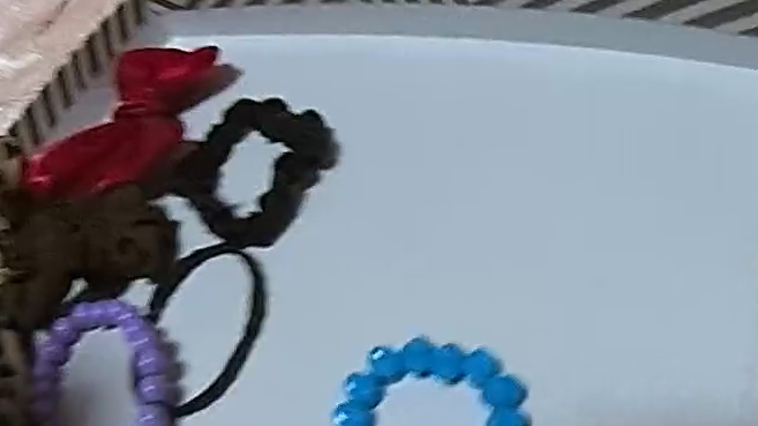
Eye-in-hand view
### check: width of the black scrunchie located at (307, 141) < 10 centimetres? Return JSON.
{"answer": true}

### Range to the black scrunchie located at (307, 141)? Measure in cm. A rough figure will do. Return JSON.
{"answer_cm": 25}

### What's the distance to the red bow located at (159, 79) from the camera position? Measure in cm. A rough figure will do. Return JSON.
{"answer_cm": 29}

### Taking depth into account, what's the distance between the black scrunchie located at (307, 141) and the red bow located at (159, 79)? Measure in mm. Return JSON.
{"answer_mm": 94}

